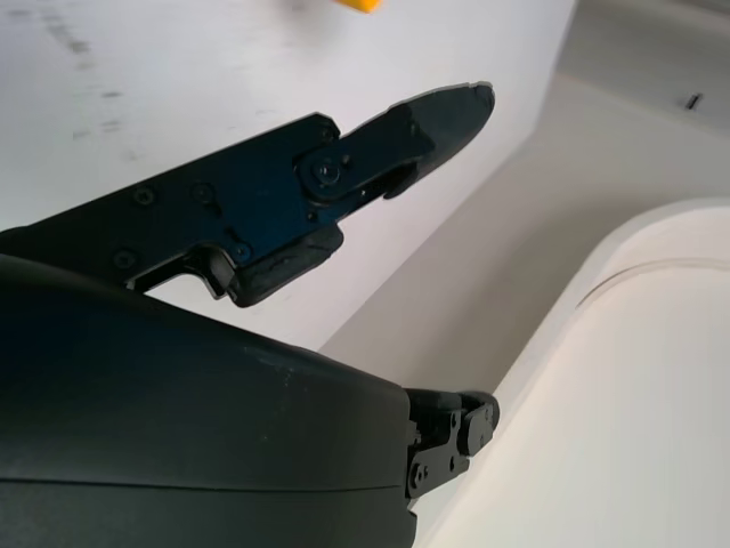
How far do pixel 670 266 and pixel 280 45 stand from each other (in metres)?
1.08

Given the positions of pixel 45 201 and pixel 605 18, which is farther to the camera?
pixel 605 18

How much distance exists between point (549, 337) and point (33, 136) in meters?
0.83

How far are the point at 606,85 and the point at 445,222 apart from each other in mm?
940

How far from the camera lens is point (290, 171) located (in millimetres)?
87

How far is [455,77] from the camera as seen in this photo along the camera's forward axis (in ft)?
1.86

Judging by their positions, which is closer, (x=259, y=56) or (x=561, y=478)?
(x=259, y=56)

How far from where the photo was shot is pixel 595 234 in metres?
1.06

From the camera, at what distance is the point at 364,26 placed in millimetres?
398

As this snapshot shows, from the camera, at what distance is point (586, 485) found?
80.8cm

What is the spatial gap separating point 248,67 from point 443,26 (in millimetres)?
263

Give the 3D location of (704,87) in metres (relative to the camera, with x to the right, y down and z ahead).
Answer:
(1.120, -0.639, 1.508)

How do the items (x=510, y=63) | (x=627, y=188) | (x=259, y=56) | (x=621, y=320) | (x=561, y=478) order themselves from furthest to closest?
(x=627, y=188) > (x=621, y=320) > (x=561, y=478) > (x=510, y=63) > (x=259, y=56)

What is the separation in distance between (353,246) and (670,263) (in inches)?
34.58

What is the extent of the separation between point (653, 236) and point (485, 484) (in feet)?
2.21

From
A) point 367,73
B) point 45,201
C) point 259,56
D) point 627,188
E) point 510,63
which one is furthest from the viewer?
point 627,188

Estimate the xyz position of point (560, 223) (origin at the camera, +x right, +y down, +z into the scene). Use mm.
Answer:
(441, -124, 1059)

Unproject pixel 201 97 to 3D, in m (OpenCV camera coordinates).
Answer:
(-0.121, -0.124, 0.312)

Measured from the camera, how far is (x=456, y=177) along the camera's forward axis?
75.1 cm

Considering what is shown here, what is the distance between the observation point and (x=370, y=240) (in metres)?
0.64

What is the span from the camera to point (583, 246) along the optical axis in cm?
103.6

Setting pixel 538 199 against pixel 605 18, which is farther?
pixel 605 18

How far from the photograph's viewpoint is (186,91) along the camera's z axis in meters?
0.30
